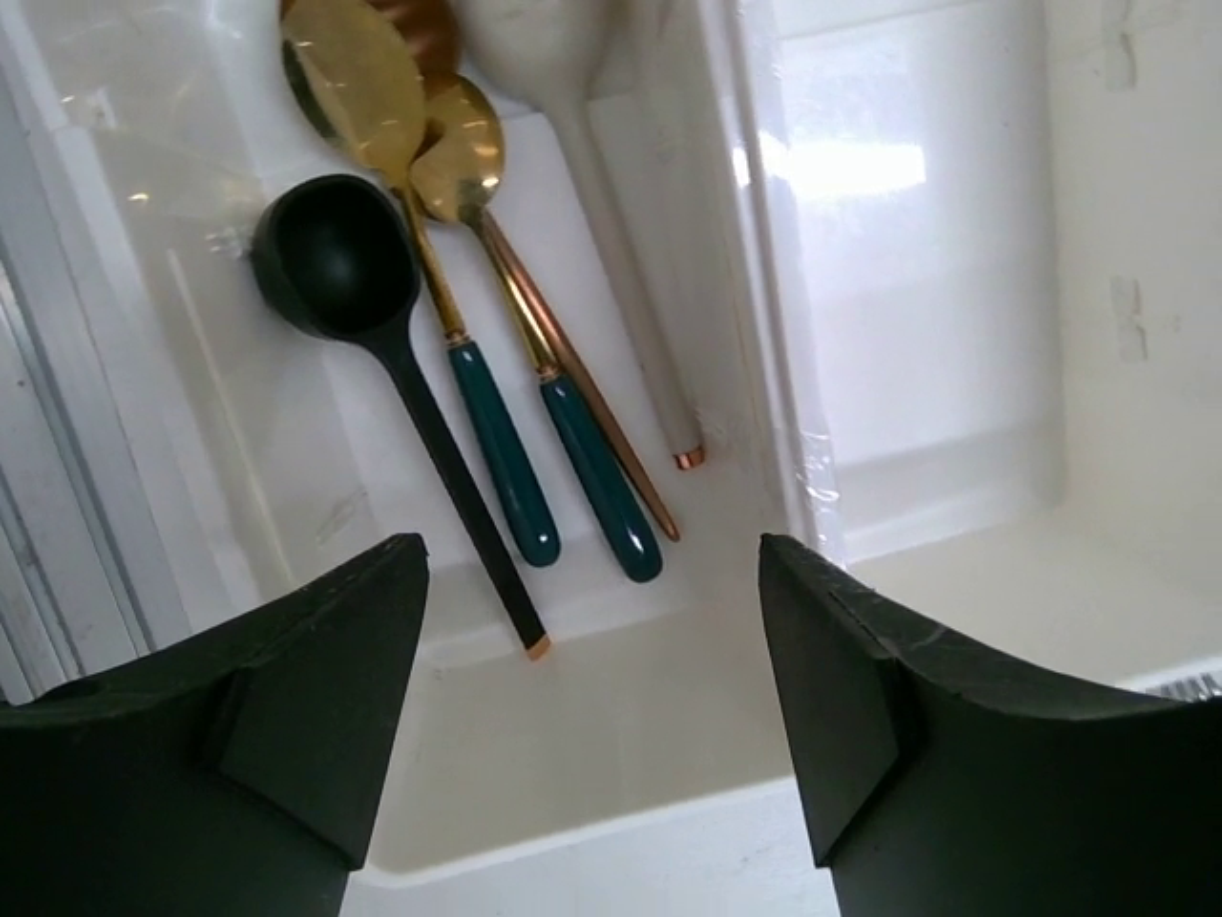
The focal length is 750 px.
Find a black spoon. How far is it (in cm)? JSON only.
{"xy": [337, 266], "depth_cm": 21.8}
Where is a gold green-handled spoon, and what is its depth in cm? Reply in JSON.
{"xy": [363, 75], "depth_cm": 20.8}
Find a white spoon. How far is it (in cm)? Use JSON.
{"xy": [541, 48], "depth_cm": 21.5}
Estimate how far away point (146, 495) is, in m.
0.264
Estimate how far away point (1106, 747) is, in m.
0.045
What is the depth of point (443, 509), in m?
0.268
